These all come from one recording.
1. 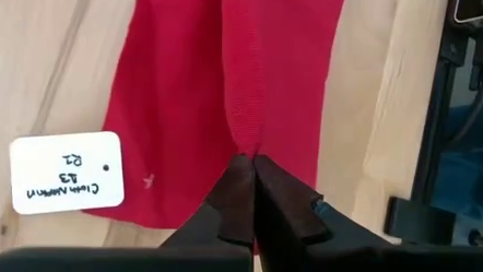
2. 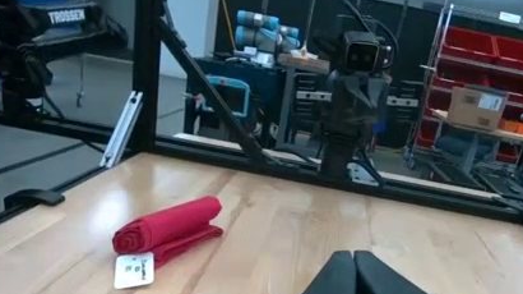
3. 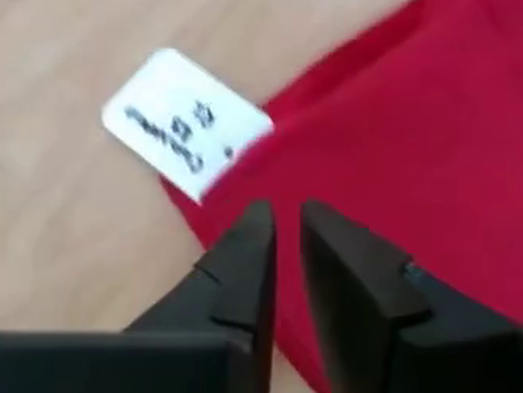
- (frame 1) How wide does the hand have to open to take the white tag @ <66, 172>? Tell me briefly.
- Looks like 5.0 cm.
